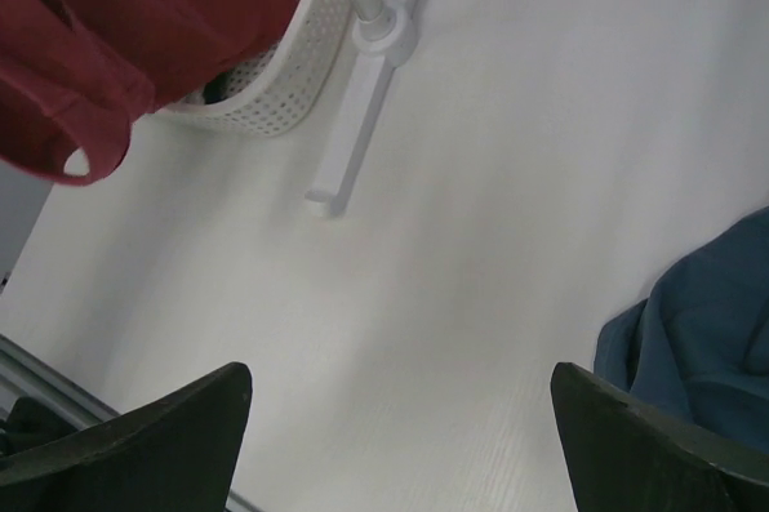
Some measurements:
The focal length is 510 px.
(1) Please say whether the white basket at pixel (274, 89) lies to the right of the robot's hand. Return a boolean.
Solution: false
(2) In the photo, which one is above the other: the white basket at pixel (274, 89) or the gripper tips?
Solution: the white basket at pixel (274, 89)
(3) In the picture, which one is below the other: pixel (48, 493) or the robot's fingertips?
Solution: pixel (48, 493)
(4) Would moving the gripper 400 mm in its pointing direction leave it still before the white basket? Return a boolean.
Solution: false
